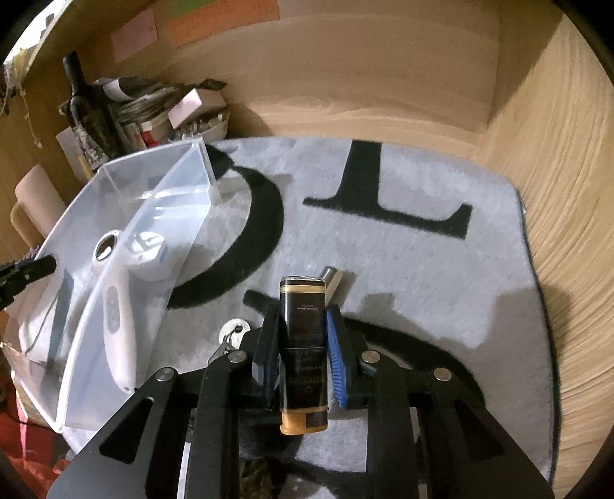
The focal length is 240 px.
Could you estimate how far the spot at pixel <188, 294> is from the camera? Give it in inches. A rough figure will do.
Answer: Close to 7 inches.
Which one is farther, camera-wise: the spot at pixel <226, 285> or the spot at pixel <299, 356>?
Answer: The spot at pixel <226, 285> is further.
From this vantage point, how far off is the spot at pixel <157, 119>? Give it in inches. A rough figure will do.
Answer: The depth is 11 inches.
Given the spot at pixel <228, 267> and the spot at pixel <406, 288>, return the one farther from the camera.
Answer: The spot at pixel <228, 267> is further.
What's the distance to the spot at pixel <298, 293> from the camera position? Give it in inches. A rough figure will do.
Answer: About 4 inches from the camera.
